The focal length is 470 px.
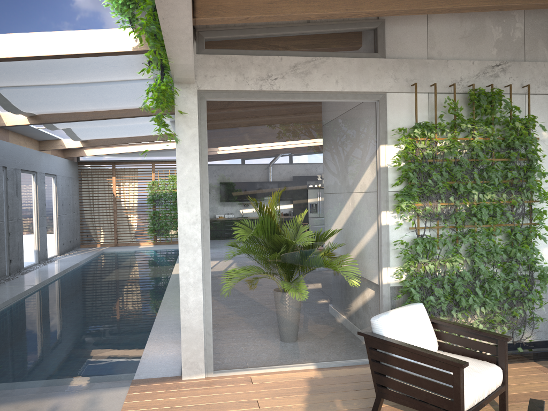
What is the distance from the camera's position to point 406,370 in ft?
10.7

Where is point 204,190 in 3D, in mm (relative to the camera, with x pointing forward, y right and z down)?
(4369, -643, -135)

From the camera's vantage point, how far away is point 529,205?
4.75 metres

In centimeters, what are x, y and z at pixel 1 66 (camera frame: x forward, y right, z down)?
(600, -344, -176)

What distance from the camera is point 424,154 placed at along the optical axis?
4.54 m

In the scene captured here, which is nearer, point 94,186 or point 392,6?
point 392,6

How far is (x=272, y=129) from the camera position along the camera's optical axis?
4.50 m

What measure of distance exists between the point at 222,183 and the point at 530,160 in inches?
120

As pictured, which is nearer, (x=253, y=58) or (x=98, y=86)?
(x=253, y=58)

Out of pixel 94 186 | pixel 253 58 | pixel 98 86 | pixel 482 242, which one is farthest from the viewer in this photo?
pixel 94 186

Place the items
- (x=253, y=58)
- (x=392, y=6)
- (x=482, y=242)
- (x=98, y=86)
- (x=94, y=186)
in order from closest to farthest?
(x=392, y=6), (x=253, y=58), (x=482, y=242), (x=98, y=86), (x=94, y=186)

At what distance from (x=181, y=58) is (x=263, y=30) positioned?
121 cm

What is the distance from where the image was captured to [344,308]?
464 cm

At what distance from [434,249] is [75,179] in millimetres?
14834

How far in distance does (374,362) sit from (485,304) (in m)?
1.87

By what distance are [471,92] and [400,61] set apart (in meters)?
0.75

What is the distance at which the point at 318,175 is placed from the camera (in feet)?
15.0

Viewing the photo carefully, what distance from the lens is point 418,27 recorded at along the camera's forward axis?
15.4ft

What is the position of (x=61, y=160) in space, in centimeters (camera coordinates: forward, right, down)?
(1500, -672, -143)

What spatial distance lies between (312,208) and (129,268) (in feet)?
28.2

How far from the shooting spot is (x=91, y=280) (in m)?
10.4

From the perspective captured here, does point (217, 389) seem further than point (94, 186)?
No

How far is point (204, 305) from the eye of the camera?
173 inches
